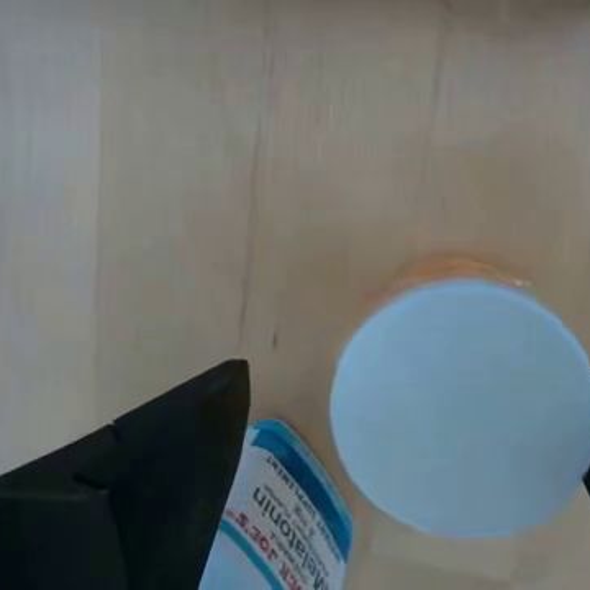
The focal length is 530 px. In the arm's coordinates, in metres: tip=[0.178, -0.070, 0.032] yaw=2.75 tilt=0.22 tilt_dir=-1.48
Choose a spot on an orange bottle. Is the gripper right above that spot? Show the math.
Orange bottle: pixel (466, 407)
Spot straight below the gripper: (405, 392)
Offset right in the image ≈ 0.010 m
Offset up in the image ≈ 0.005 m (measured in the arm's xy plane; from this camera angle, the point appears below the landing spot)
Image right, in the arm's axes = (cos(yaw), sin(yaw)) = (cos(2.75), sin(2.75)) = (-0.924, 0.382)
Image up, in the arm's axes = (-sin(yaw), cos(yaw)) = (-0.382, -0.924)
Move = offset right × image right + offset up × image up = 0.010 × (-0.924, 0.382) + 0.005 × (-0.382, -0.924) = (-0.011, -0.001) m
New position = tip + move = (0.178, -0.070) + (-0.011, -0.001) = (0.167, -0.071) m
Distance to move = √((-0.011)² + (-0.001)²) = 0.011 m
Lined up (within 0.02 m)? 0.011 < 0.02, so yes
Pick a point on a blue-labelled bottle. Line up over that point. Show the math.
Blue-labelled bottle: pixel (279, 525)
Spot straight below the gripper: (405, 392)
Offset right in the image ≈ -0.032 m
Offset up in the image ≈ -0.039 m
Image right, in the arm's axes = (cos(yaw), sin(yaw)) = (cos(2.75), sin(2.75)) = (-0.924, 0.382)
Image up, in the arm's axes = (-sin(yaw), cos(yaw)) = (-0.382, -0.924)
Move = offset right × image right + offset up × image up = -0.032 × (-0.924, 0.382) + (-0.039) × (-0.382, -0.924) = (0.044, 0.024) m
New position = tip + move = (0.178, -0.070) + (0.044, 0.024) = (0.222, -0.046) m
Distance to move = √(0.044² + 0.024²) = 0.050 m
Lined up to begin with (within 0.02 m)? 0.050 ≥ 0.02, so no
